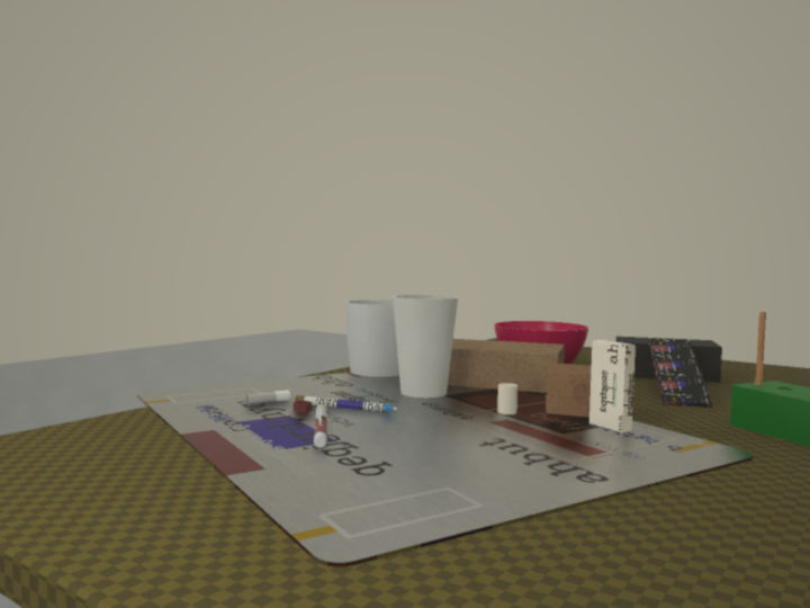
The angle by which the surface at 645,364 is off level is 90°.
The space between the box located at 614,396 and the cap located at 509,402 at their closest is 71 mm.
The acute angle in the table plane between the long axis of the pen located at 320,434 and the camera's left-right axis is 84°.
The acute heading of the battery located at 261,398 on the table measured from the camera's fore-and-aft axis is 58°.
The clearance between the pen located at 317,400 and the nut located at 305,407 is 13 mm.
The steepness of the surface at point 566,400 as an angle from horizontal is 89°.
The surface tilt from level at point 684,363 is 16°.
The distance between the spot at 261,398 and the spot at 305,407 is 59 mm.
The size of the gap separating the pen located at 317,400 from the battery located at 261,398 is 11 mm.
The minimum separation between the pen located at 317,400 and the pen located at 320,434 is 6 mm.
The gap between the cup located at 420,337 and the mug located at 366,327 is 63 mm.
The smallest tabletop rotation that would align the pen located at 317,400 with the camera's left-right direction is 19°.
